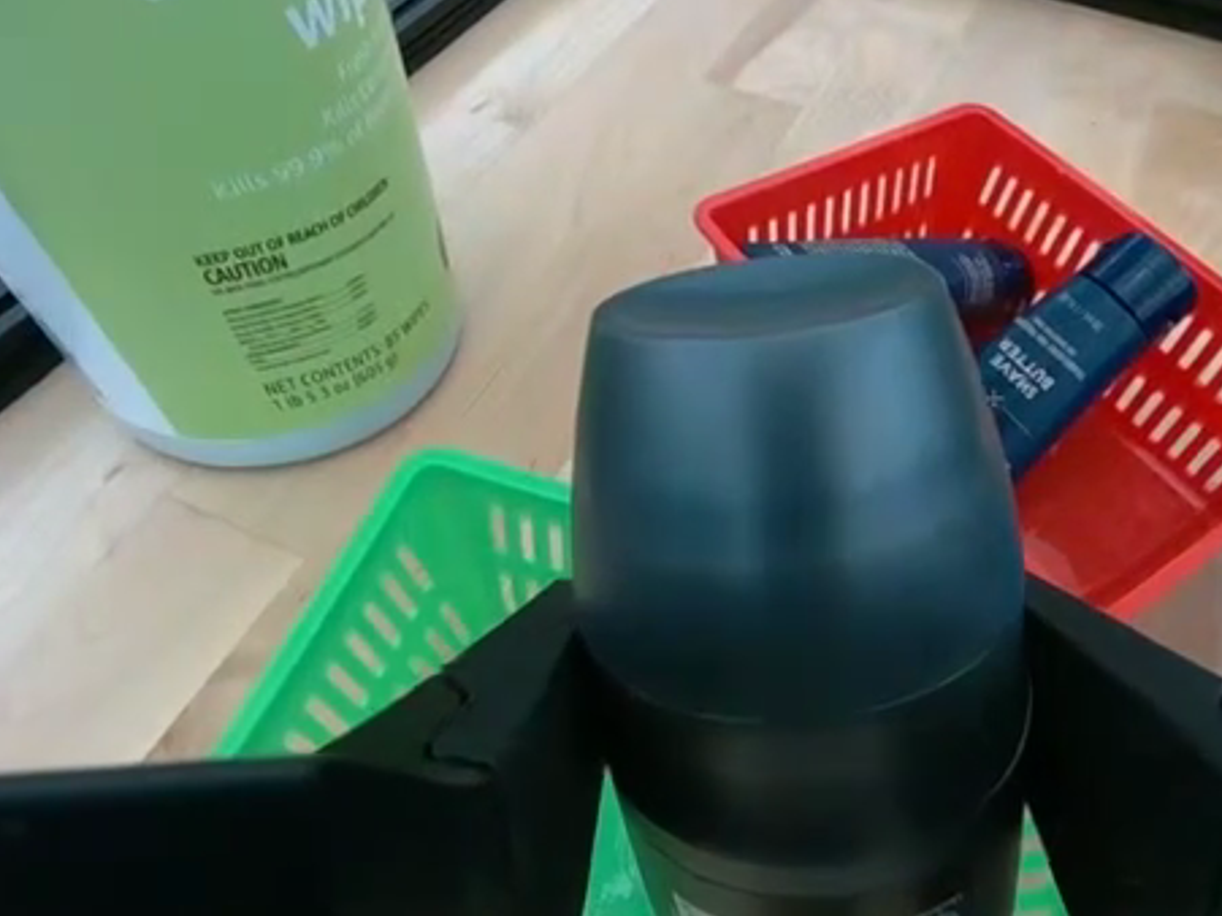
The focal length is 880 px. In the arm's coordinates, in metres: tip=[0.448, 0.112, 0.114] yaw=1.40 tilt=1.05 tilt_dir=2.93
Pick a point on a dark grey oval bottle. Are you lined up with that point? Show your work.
Dark grey oval bottle: at (797, 440)
Going straight down, the gripper lands at: (809, 600)
Gap right in the picture ≈ -0.008 m
Gap up in the picture ≈ -0.009 m (measured in the arm's xy plane; from this camera angle, the point appears above the landing spot)
Picture right, in the arm's axes = (cos(yaw), sin(yaw)) = (cos(1.40), sin(1.40)) = (0.170, 0.985)
Picture up, in the arm's axes = (-sin(yaw), cos(yaw)) = (-0.985, 0.170)
Move = gap right * picture right + gap up * picture up = -0.008 * (0.170, 0.985) + (-0.009) * (-0.985, 0.170) = (0.008, -0.009) m
Target = tip + move = (0.448, 0.112) + (0.008, -0.009) = (0.456, 0.103) m
Distance to move = sqrt(0.008^2 + (-0.009)^2) = 0.012 m
Lined up (within 0.02 m)? 0.012 < 0.02, so yes
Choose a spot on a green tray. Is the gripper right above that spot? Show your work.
Green tray: at (383, 627)
Going straight down, the gripper lands at: (809, 600)
Gap right in the picture ≈ -0.080 m
Gap up in the picture ≈ 0.036 m (measured in the arm's xy plane; from this camera angle, the point appears below the landing spot)
Picture right, in the arm's axes = (cos(yaw), sin(yaw)) = (cos(1.40), sin(1.40)) = (0.170, 0.985)
Picture up, in the arm's axes = (-sin(yaw), cos(yaw)) = (-0.985, 0.170)
Move = gap right * picture right + gap up * picture up = -0.080 * (0.170, 0.985) + 0.036 * (-0.985, 0.170) = (-0.049, -0.073) m
Target = tip + move = (0.448, 0.112) + (-0.049, -0.073) = (0.399, 0.039) m
Distance to move = sqrt((-0.049)^2 + (-0.073)^2) = 0.088 m
Lined up (within 0.02 m)? 0.088 >= 0.02, so no
